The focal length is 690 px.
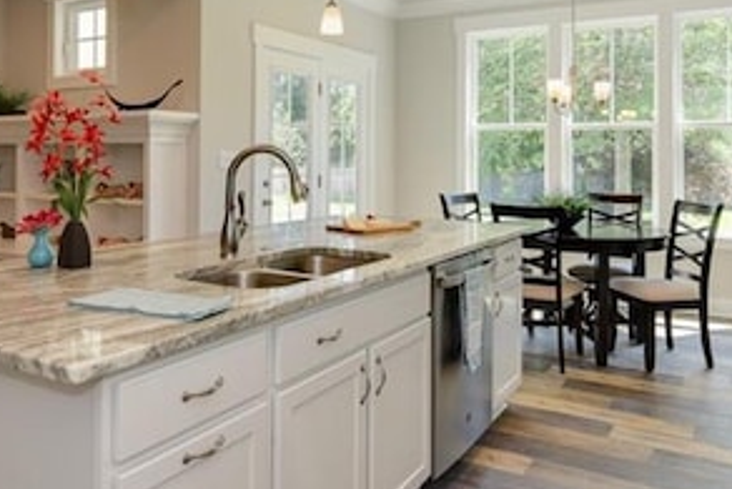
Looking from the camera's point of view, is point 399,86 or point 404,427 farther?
point 399,86

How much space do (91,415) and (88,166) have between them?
1036 mm

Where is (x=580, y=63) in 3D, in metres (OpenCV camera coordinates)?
(1.88, -1.60, 5.90)

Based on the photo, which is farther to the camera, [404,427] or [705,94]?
[705,94]

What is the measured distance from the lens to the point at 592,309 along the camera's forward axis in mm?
4892

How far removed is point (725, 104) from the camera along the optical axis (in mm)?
5383

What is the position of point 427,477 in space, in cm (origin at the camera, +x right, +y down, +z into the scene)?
(22, 83, 270)

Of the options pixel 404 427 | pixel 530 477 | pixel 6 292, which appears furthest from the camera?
pixel 530 477

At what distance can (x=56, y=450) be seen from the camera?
1.45 metres

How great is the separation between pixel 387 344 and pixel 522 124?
4.37 metres

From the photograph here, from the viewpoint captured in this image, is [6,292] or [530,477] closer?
[6,292]

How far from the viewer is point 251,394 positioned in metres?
1.74

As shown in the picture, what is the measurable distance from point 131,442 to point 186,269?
914 millimetres

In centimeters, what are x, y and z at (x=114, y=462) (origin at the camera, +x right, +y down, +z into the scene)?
(-48, 40, 140)

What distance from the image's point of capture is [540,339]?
4.98 meters

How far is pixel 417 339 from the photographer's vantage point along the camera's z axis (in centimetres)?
255

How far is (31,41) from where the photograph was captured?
520 cm

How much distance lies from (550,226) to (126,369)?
119 inches

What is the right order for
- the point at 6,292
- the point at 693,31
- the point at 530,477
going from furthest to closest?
the point at 693,31 > the point at 530,477 > the point at 6,292

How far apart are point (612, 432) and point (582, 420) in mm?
173

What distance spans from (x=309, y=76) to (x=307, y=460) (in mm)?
3965

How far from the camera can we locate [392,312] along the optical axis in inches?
93.3

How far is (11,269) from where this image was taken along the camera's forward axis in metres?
2.20
